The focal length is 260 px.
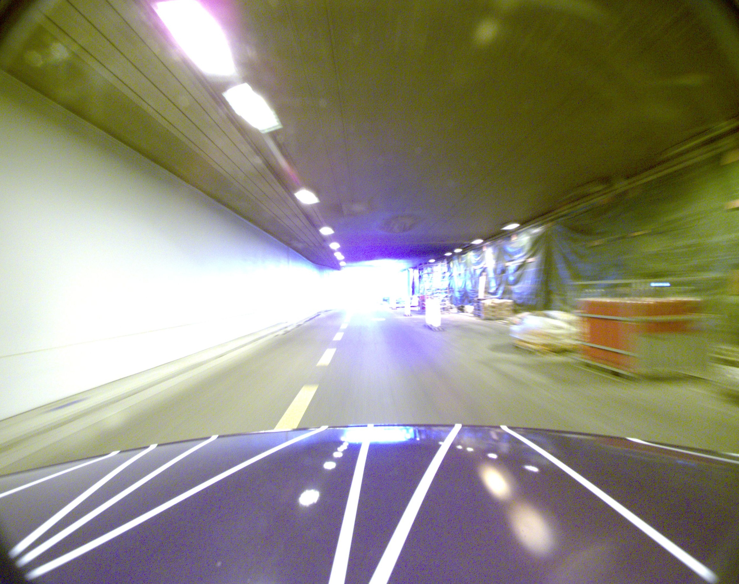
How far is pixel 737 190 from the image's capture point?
5.05 meters

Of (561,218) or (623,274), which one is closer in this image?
(623,274)

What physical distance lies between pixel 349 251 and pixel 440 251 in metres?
6.97

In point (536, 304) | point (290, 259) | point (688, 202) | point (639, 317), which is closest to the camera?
point (639, 317)

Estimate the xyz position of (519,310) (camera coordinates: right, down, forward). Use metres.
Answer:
(6.94, 0.71, 12.16)

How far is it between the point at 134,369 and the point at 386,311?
56.9 feet

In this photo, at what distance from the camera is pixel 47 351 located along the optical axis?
3644 millimetres

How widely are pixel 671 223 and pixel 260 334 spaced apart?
12.9 meters

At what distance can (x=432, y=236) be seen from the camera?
44.2ft

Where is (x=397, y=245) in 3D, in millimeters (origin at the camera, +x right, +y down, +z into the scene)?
(1597, -2978, 15700)

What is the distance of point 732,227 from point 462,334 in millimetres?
6456

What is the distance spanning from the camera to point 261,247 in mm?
11141

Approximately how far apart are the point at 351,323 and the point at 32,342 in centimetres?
1138

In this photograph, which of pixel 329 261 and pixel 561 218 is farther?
pixel 329 261

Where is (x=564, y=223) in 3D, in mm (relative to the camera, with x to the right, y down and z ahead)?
(7018, -2560, 9382)

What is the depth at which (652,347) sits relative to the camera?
3950 millimetres

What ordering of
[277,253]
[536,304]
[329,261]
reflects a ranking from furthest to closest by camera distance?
[329,261]
[277,253]
[536,304]

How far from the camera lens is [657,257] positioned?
6.42m

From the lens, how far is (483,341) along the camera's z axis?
8.16 m

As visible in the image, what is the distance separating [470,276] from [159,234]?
16356 mm

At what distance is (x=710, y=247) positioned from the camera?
548 centimetres

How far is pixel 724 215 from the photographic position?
5.21 meters

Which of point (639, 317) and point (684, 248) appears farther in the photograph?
point (684, 248)
